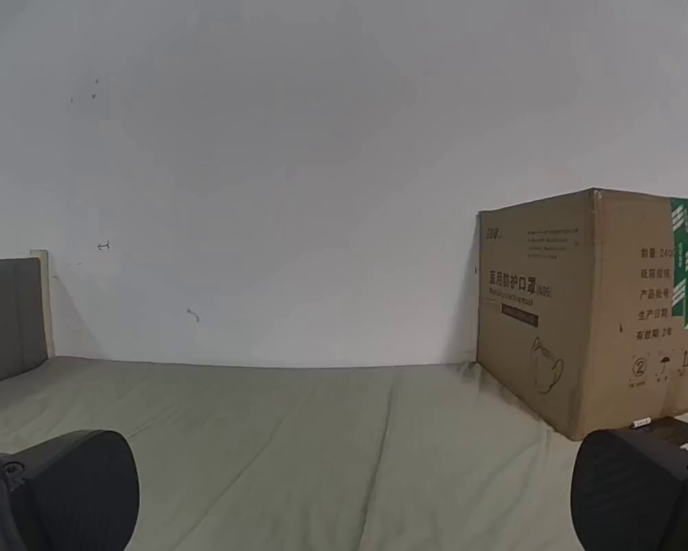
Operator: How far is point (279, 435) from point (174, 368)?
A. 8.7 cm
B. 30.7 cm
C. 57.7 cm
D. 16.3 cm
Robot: C. 57.7 cm
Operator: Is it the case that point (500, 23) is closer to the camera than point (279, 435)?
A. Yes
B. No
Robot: B. No
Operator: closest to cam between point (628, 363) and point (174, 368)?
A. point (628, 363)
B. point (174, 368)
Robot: A. point (628, 363)
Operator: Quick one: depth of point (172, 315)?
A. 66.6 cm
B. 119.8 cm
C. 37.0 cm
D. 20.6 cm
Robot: B. 119.8 cm
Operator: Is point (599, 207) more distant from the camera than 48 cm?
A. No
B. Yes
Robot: B. Yes
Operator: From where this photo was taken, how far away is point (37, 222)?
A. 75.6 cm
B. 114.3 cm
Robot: B. 114.3 cm
